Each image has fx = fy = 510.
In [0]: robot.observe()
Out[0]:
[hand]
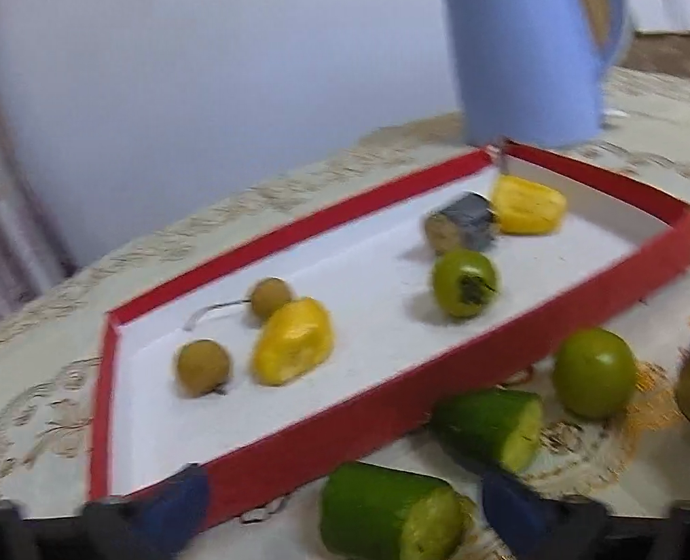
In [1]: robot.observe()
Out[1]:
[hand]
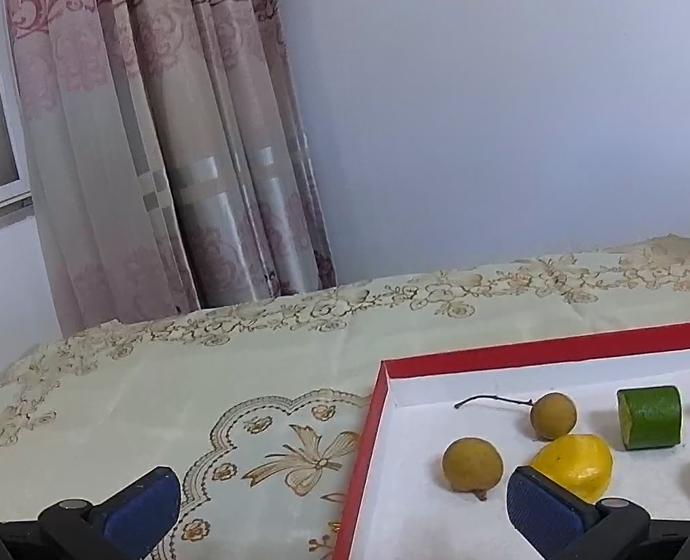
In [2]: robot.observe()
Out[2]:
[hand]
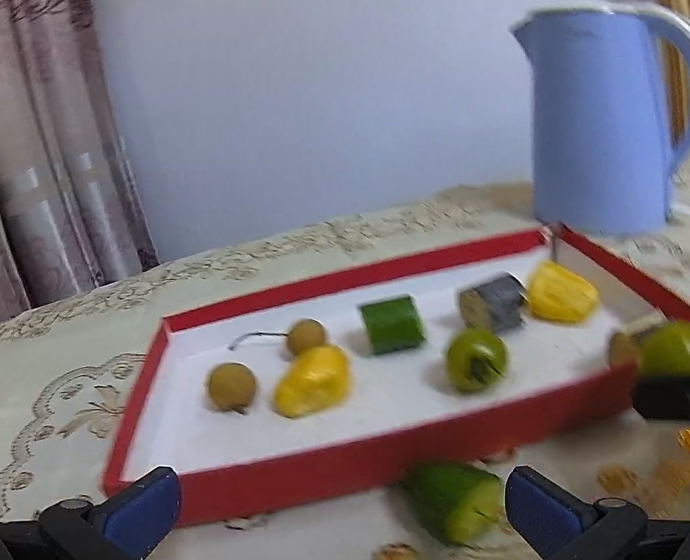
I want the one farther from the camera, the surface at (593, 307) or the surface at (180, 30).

The surface at (180, 30).

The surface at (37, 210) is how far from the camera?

About 812 millimeters.

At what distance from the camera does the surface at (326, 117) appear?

About 1143 millimeters.

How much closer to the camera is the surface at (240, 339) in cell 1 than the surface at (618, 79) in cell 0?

179 millimeters.

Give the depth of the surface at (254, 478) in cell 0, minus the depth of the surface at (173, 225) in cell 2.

-1136 millimeters.

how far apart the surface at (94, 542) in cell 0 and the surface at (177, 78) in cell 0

About 1147 millimeters.

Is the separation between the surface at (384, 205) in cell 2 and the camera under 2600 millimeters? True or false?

True.

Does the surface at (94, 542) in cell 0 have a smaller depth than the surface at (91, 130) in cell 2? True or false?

True.

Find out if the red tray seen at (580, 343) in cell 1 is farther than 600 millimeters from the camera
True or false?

False.

